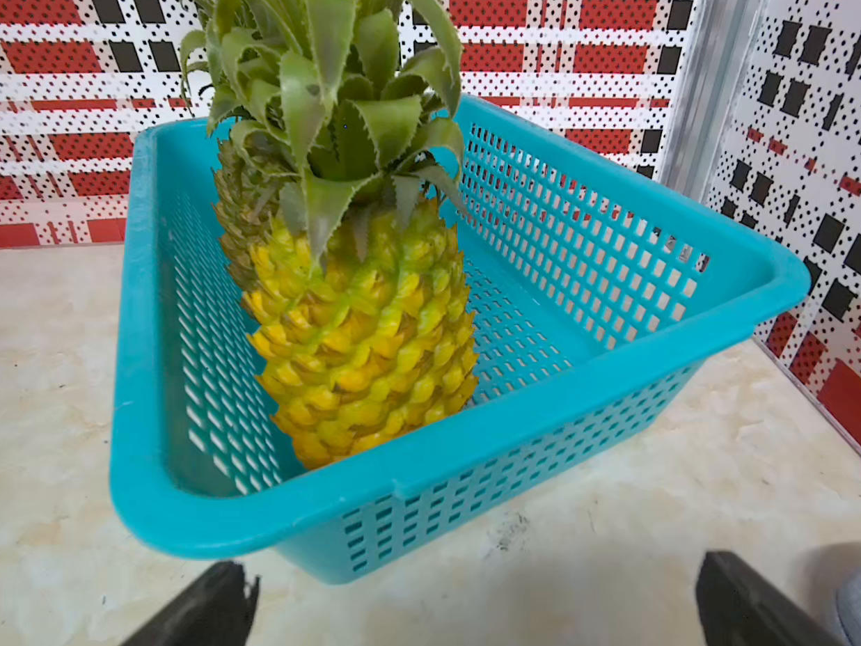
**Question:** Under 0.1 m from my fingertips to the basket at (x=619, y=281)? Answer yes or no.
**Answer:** No

